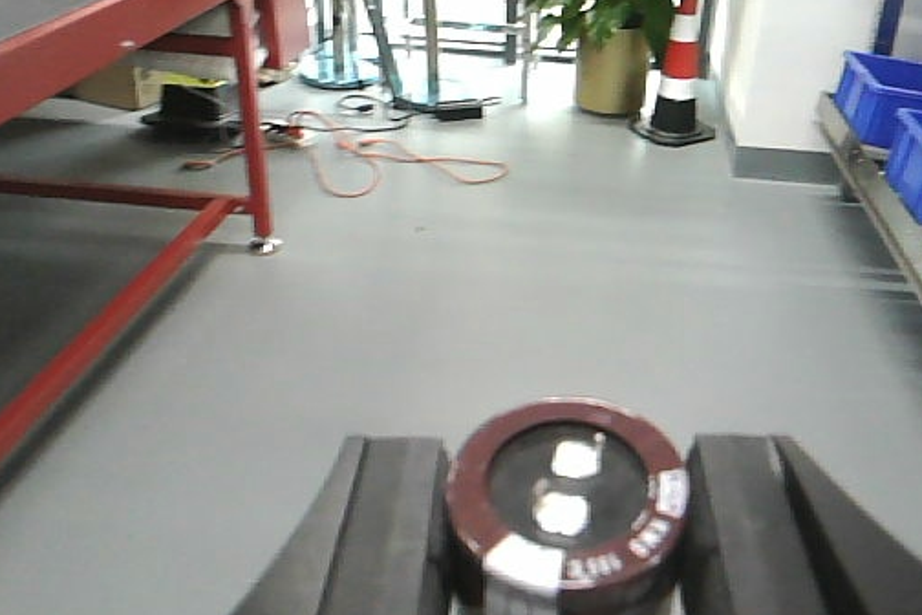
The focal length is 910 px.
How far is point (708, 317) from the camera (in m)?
2.318
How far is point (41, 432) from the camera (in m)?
1.717
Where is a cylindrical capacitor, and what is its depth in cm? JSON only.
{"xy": [569, 487], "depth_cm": 10.7}
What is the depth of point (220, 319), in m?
2.131
